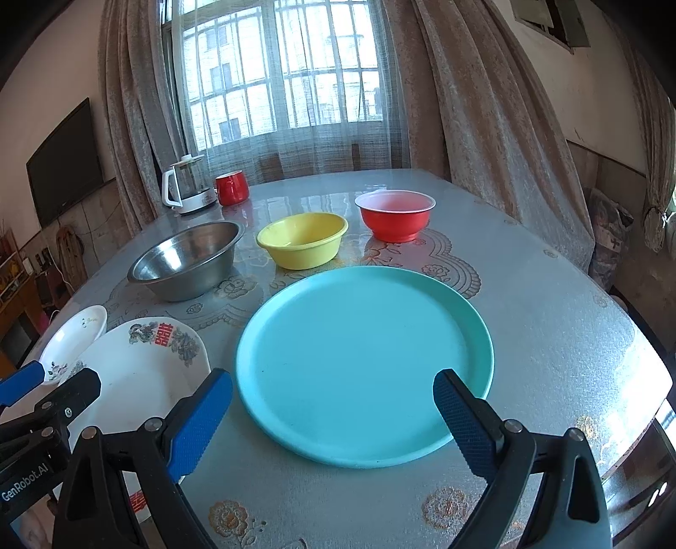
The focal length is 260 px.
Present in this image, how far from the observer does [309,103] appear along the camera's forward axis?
93.0cm

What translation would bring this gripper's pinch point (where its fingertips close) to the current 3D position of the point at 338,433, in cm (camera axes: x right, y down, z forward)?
(0.3, 5.0, 1.6)

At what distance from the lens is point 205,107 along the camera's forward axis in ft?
3.107

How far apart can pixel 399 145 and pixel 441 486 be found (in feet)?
3.929

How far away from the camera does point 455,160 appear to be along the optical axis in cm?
82.7

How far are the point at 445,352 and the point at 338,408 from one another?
9.3 centimetres

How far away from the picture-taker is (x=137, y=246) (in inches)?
20.79

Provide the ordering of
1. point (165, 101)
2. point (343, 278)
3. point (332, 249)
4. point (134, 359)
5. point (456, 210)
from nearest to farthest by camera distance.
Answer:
point (134, 359), point (343, 278), point (332, 249), point (456, 210), point (165, 101)

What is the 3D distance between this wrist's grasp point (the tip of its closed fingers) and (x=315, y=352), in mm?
76

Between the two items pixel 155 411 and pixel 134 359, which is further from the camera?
pixel 134 359

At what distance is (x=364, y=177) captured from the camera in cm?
73.6

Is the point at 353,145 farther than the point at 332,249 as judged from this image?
Yes

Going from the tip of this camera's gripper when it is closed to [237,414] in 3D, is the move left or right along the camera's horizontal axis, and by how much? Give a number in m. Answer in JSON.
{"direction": "left", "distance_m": 0.069}

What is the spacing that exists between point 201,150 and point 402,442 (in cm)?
133.0

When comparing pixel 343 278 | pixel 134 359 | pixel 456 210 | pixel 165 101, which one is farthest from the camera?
pixel 165 101

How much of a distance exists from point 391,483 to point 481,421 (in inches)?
3.36

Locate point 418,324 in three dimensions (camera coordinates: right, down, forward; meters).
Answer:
(0.074, 0.026, 0.215)

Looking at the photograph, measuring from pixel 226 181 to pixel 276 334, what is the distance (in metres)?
0.558

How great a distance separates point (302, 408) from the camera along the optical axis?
0.533 ft

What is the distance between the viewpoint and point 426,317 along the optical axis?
221 mm

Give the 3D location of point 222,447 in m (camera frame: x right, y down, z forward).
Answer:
(-0.074, 0.103, 0.141)

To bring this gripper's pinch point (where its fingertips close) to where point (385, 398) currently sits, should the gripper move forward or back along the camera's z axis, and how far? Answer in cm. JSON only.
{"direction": "forward", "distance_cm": 3.3}

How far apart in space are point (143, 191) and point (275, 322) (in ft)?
4.249

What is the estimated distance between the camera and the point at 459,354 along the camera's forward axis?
181 mm

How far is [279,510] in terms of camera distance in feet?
0.351

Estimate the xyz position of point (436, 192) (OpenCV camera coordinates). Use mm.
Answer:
(250, -245, 555)

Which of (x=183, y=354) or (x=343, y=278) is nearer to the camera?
(x=183, y=354)
